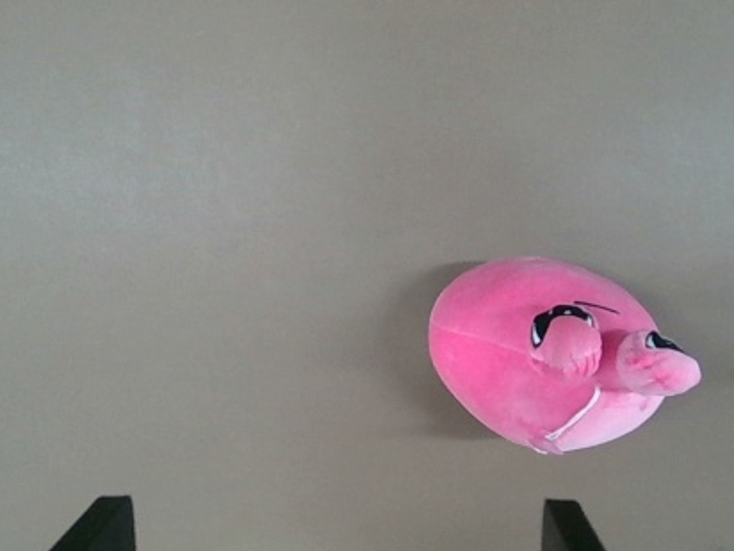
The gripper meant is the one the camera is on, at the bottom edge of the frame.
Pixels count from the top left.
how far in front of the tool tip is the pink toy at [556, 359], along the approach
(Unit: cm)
27.7 cm
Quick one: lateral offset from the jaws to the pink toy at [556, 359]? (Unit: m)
right 0.122 m
